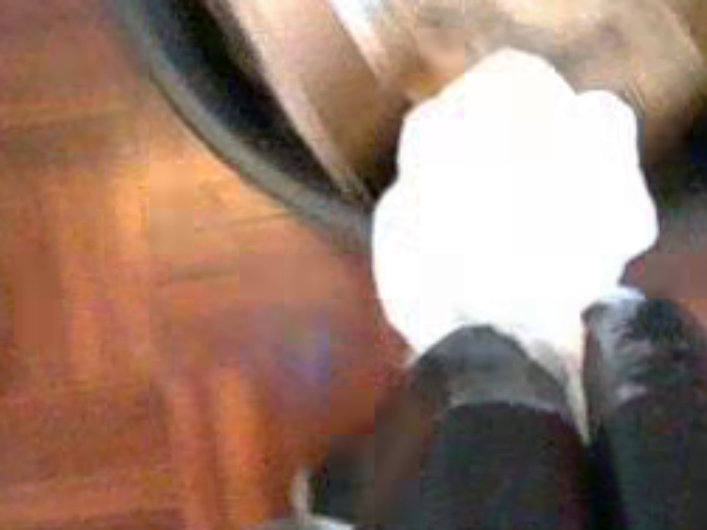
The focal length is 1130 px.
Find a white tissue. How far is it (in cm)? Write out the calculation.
Pixel: (514, 221)
Opposite edges: (387, 194), (653, 218)
Span in pixels = √((653 - 387)² + (218 - 194)²) = 267 px
Real span ≈ 2.6 cm
Depth = focal length · real span / span in pixels = 1130 · 2.6 / 267 = 11.0 cm
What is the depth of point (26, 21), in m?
0.661
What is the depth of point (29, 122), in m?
0.661
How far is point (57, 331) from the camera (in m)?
0.660
